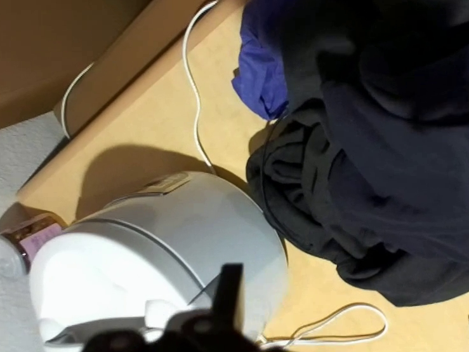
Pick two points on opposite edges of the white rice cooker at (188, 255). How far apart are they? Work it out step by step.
Actual span ≈ 30.2 cm
Edges: (35, 258), (284, 254)
Span in the image = √((284 − 35)² + (258 − 254)²) = 249 px
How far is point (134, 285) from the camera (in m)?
0.468
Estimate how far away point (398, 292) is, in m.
0.476
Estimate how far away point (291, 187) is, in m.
0.531
